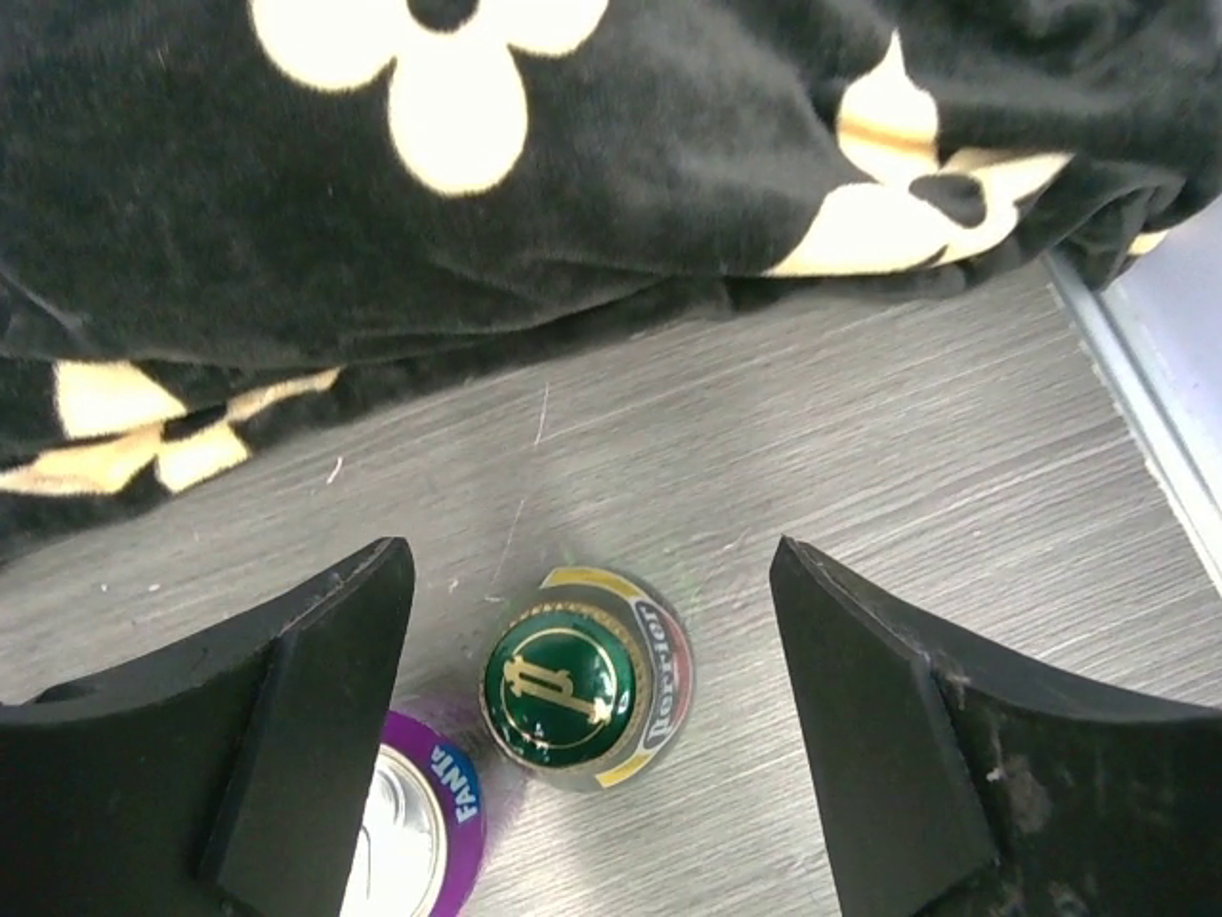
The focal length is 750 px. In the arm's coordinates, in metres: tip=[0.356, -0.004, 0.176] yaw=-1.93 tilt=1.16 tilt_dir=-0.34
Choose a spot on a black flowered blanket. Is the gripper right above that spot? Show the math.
Black flowered blanket: at (291, 214)
Spot straight below the gripper: (608, 624)
Error right in the picture ~ -0.096 m
Error up in the picture ~ 0.116 m
Picture right, in the arm's axes = (cos(yaw), sin(yaw)) = (cos(-1.93), sin(-1.93)) = (-0.352, -0.936)
Picture up, in the arm's axes = (-sin(yaw), cos(yaw)) = (0.936, -0.352)
Move = error right * picture right + error up * picture up = -0.096 * (-0.352, -0.936) + 0.116 * (0.936, -0.352) = (0.142, 0.049) m
Goal = tip + move = (0.356, -0.004) + (0.142, 0.049) = (0.498, 0.045) m
Length of the move = sqrt(0.142**2 + 0.049**2) = 0.150 m
Lined up (within 0.02 m)? 0.150 >= 0.02, so no
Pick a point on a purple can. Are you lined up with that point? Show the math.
Purple can: at (422, 841)
Spot straight below the gripper: (608, 624)
Error right in the picture ~ -0.043 m
Error up in the picture ~ -0.062 m
Picture right, in the arm's axes = (cos(yaw), sin(yaw)) = (cos(-1.93), sin(-1.93)) = (-0.352, -0.936)
Picture up, in the arm's axes = (-sin(yaw), cos(yaw)) = (0.936, -0.352)
Move = error right * picture right + error up * picture up = -0.043 * (-0.352, -0.936) + (-0.062) * (0.936, -0.352) = (-0.043, 0.062) m
Goal = tip + move = (0.356, -0.004) + (-0.043, 0.062) = (0.313, 0.058) m
Length of the move = sqrt((-0.043)**2 + 0.062**2) = 0.075 m
Lined up (within 0.02 m)? 0.075 >= 0.02, so no
